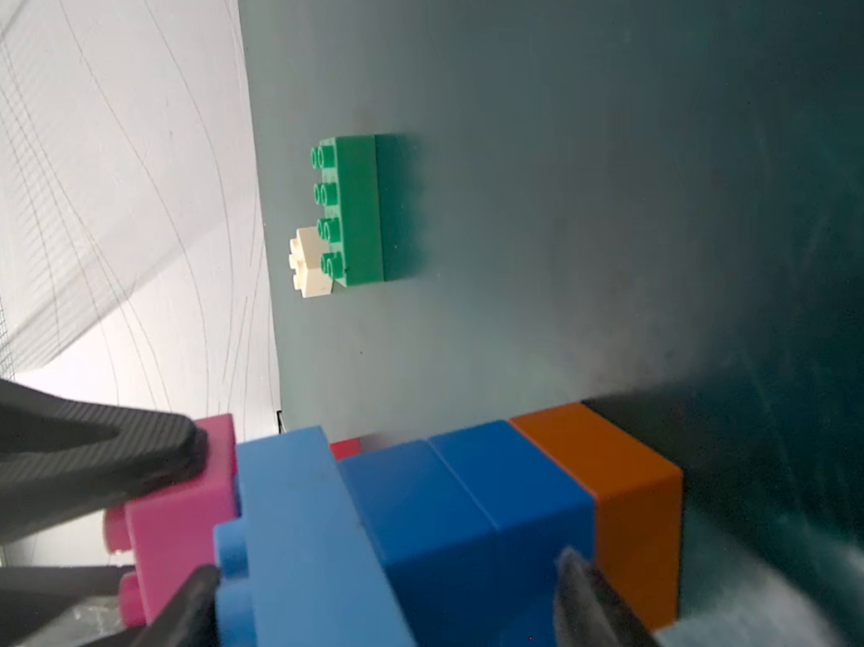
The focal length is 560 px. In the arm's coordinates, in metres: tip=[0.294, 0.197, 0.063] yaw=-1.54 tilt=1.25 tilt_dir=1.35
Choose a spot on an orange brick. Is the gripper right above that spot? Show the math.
Orange brick: pixel (617, 482)
Where the gripper would land: (648, 530)
Offset right in the picture ≈ 0.006 m, ignoring height (the point only appears left of the landing spot because of the viewpoint)
Offset up in the picture ≈ 0.016 m
Picture right, in the arm's axes = (cos(yaw), sin(yaw)) = (cos(-1.54), sin(-1.54)) = (0.031, -1.000)
Picture up, in the arm's axes = (-sin(yaw), cos(yaw)) = (1.000, 0.031)
Move = offset right × picture right + offset up × picture up = 0.006 × (0.031, -1.000) + 0.016 × (1.000, 0.031) = (0.016, -0.006) m
Goal = tip + move = (0.294, 0.197) + (0.016, -0.006) = (0.310, 0.191) m
Length of the move = √(0.016² + (-0.006)²) = 0.017 m
Lined up (within 0.02 m)? 0.017 < 0.02, so yes
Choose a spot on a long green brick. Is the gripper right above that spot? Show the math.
Long green brick: pixel (358, 210)
Where the gripper would land: (648, 530)
Offset right in the picture ≈ -0.165 m
Offset up in the picture ≈ 0.044 m
Picture right, in the arm's axes = (cos(yaw), sin(yaw)) = (cos(-1.54), sin(-1.54)) = (0.031, -1.000)
Picture up, in the arm's axes = (-sin(yaw), cos(yaw)) = (1.000, 0.031)
Move = offset right × picture right + offset up × picture up = -0.165 × (0.031, -1.000) + 0.044 × (1.000, 0.031) = (0.039, 0.166) m
Goal = tip + move = (0.294, 0.197) + (0.039, 0.166) = (0.333, 0.363) m
Length of the move = √(0.039² + 0.166²) = 0.171 m
Lined up (within 0.02 m)? 0.171 ≥ 0.02, so no
